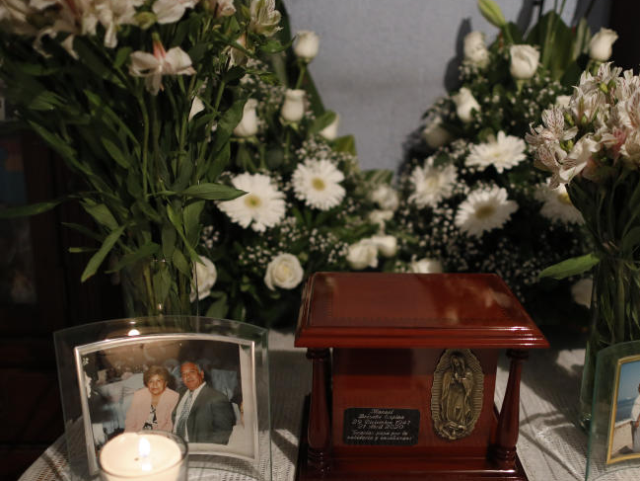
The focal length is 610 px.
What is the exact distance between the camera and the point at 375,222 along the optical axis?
138cm

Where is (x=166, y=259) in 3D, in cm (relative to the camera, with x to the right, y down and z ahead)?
(-21, 3, 85)

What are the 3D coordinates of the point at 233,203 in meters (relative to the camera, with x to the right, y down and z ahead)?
(-0.16, -0.07, 1.16)

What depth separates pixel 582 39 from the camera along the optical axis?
1294mm

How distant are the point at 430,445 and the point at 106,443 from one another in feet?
1.40

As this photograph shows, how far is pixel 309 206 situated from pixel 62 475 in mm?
643

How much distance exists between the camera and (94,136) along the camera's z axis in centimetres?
79

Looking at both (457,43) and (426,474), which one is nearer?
(426,474)

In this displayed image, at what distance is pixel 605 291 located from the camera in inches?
34.4

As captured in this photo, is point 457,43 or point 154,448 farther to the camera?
point 457,43

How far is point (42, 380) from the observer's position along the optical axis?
1213 mm

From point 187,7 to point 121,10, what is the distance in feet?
0.26

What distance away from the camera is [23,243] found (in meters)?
1.17

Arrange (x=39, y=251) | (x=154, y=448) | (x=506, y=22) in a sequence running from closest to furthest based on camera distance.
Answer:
(x=154, y=448) < (x=39, y=251) < (x=506, y=22)

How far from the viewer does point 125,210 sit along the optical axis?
824mm

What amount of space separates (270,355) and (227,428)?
344 mm

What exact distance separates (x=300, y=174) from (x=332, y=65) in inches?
14.4

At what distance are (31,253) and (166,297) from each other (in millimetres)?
417

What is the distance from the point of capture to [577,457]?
0.88 metres

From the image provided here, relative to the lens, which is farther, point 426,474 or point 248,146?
point 248,146

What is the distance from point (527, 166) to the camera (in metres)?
1.20

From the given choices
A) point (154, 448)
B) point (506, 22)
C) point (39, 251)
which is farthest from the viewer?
point (506, 22)

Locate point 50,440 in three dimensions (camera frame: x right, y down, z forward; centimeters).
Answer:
(-54, 40, 128)
